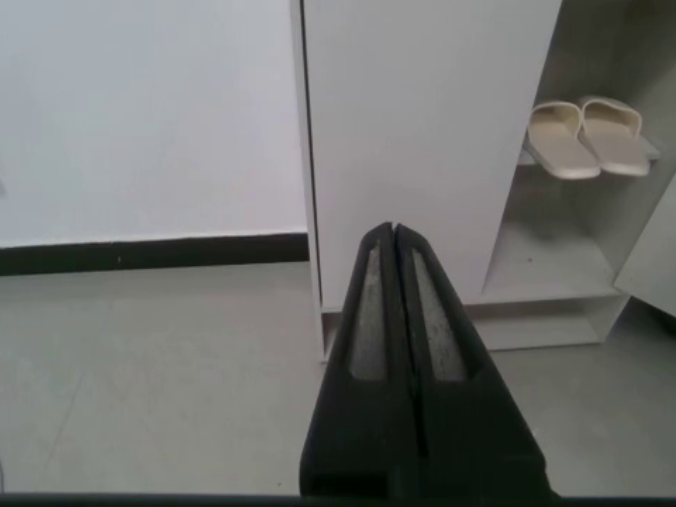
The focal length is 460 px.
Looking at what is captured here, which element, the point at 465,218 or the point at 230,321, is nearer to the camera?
the point at 465,218

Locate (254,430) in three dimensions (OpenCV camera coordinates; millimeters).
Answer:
(-138, 293, 758)

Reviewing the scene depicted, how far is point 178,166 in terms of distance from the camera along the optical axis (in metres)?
0.871

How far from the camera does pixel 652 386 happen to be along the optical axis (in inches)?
32.03

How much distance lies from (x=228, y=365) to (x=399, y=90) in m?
0.577

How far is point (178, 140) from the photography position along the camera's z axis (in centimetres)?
83.7

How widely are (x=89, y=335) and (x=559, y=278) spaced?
88.1 centimetres

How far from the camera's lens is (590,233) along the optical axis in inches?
33.55

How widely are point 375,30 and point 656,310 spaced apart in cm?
85.4

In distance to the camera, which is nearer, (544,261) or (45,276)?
(544,261)

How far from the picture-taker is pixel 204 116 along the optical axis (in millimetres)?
812

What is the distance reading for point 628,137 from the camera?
666mm

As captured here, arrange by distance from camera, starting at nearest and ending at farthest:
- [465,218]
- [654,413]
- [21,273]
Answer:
1. [465,218]
2. [654,413]
3. [21,273]

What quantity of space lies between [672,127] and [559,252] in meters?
0.276

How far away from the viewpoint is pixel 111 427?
0.761 meters

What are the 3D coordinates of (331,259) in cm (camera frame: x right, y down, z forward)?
(-0.9, 0.9, 66.5)

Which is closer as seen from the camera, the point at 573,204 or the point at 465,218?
the point at 465,218

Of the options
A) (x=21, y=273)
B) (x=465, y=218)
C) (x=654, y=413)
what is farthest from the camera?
(x=21, y=273)

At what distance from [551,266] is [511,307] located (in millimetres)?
133

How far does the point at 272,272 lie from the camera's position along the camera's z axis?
0.997 meters

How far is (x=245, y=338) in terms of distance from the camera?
88.4 centimetres

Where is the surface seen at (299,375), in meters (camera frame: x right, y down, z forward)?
(-0.069, 0.221, 0.829)

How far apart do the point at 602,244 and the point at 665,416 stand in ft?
1.059
